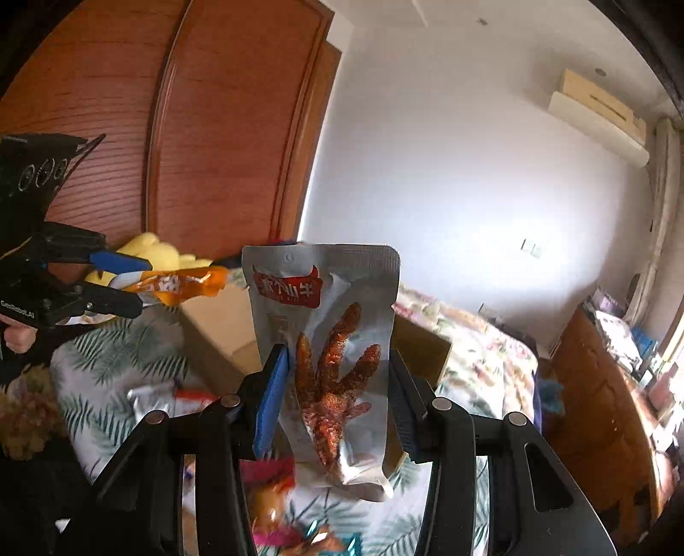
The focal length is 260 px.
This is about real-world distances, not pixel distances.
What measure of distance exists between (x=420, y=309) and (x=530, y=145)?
4.940 ft

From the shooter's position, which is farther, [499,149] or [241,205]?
[499,149]

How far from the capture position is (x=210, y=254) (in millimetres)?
1090

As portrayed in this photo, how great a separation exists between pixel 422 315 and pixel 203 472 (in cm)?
122.3

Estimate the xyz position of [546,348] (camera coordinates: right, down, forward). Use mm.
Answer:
(1772, 536, 1620)

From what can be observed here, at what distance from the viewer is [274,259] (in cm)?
11.3

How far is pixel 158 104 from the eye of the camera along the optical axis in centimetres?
56.4

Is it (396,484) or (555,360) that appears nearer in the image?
(396,484)

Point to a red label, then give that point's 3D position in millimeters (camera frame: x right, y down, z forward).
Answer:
(288, 287), at (-20, 1, 112)

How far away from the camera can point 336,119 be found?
2029 millimetres

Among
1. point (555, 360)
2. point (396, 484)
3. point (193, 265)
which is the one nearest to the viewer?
point (396, 484)

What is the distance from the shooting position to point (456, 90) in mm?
1441

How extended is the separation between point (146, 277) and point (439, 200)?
2.021 meters

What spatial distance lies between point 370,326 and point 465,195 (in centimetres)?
199.3

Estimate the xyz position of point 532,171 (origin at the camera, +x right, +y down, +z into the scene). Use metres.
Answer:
(1.421, -0.811, 1.371)

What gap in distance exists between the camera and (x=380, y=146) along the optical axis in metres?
1.927

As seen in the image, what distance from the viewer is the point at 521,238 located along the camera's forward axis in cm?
157.0

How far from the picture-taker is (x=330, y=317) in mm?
106
